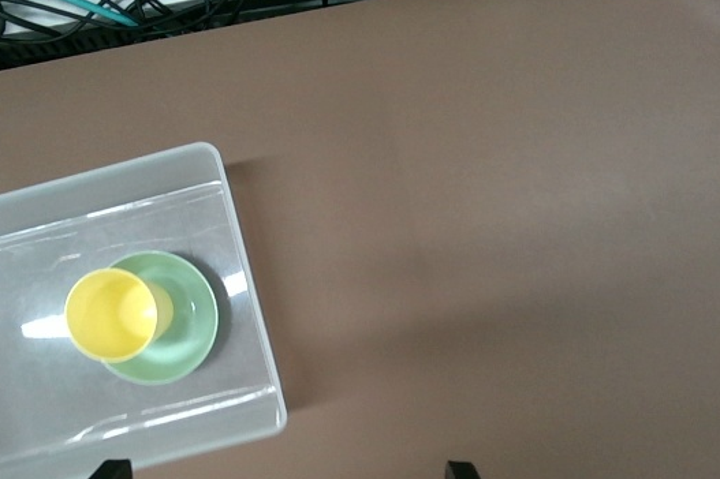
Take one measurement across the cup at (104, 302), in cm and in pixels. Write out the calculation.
Real span ≈ 8.5 cm
Endpoints: (80, 279), (147, 345)
Apparent span = sqrt((147 - 80)^2 + (345 - 279)^2) = 94 px
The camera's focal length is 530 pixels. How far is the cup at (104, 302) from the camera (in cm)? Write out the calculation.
Distance from the camera = focal length * real span / apparent span = 530 * 8.5 / 94 = 47.9 cm
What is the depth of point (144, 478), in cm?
52.3
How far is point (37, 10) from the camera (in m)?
0.505
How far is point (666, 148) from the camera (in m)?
0.525
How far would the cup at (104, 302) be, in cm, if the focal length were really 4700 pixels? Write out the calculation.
Distance from the camera = focal length * real span / apparent span = 4700 * 8.5 / 94 = 425.0 cm
